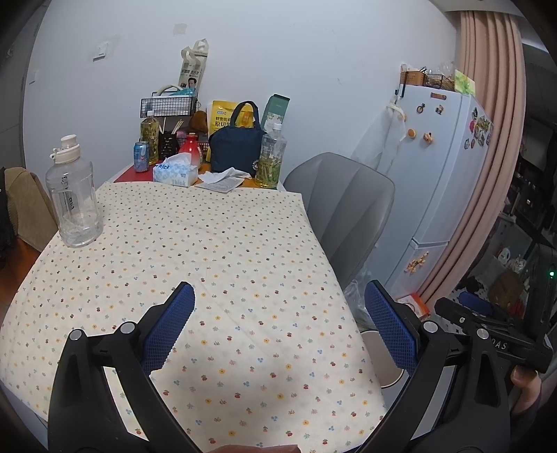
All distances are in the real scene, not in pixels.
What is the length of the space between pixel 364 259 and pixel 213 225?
19.54 inches

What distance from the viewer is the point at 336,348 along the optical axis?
281 mm

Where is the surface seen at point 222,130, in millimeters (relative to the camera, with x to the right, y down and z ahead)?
(-211, -350, 734)

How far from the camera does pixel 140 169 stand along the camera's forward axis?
0.685m

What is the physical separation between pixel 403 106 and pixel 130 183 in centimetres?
144.1

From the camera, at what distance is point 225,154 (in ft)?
2.470

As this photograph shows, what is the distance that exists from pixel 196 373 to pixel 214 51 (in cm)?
119.9

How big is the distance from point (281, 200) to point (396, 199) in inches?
32.29

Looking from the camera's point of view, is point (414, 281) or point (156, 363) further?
point (414, 281)

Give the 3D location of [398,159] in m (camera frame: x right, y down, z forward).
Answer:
(0.717, -0.379, 1.091)

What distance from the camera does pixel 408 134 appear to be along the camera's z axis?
98.1 centimetres

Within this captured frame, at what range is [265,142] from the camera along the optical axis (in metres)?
0.699

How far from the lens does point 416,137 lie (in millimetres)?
943

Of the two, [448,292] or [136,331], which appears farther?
[448,292]

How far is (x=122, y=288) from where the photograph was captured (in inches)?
11.01

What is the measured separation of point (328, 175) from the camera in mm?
868

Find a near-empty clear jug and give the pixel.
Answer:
(75, 208)

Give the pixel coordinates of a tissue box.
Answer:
(175, 172)
